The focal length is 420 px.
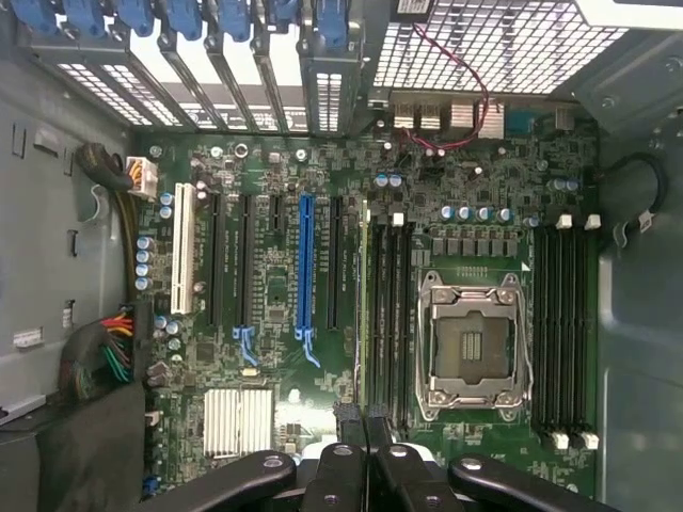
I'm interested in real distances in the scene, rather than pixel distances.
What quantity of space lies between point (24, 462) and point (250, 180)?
7.75 inches

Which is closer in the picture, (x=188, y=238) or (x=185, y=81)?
(x=185, y=81)

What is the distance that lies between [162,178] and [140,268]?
64mm

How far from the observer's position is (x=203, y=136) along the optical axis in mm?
293

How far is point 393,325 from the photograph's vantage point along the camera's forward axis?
0.954ft

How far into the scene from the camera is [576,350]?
294mm

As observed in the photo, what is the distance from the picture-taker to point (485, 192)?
0.977 feet

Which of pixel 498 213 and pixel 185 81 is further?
pixel 498 213

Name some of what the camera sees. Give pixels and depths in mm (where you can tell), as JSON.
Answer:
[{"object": "ram", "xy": [366, 309]}, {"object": "CPU socket", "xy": [470, 346], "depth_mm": 291}]

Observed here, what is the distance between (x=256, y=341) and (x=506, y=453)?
0.19m

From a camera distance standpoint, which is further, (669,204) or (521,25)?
(669,204)

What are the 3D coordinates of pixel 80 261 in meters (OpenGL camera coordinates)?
(-0.148, -0.001, -0.237)

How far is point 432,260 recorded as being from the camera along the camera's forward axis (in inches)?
11.62

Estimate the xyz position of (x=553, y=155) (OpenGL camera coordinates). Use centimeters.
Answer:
(15.4, 7.6, -30.1)

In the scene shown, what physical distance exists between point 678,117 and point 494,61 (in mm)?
101

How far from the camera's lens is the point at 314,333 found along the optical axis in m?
0.29

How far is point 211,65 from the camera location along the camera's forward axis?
0.649ft

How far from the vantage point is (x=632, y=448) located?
26.5 cm
